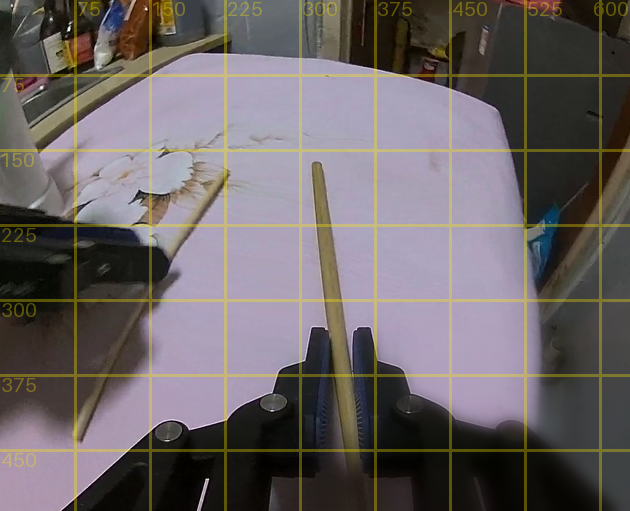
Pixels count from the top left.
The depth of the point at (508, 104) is 0.808 m.
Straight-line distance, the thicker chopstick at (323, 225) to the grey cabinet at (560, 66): 0.988 m.
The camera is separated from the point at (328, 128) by 0.265 m.
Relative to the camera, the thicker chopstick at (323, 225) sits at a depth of 0.182 m.
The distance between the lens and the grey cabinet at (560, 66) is 0.660 m.
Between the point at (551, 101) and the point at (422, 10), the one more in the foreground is the point at (551, 101).
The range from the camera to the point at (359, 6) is 0.596 m.
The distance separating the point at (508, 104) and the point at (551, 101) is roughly 0.142 m.
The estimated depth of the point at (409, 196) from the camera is 0.203 m.
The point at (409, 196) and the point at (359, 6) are 0.647 m apart.
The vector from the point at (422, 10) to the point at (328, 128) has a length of 1.716 m.
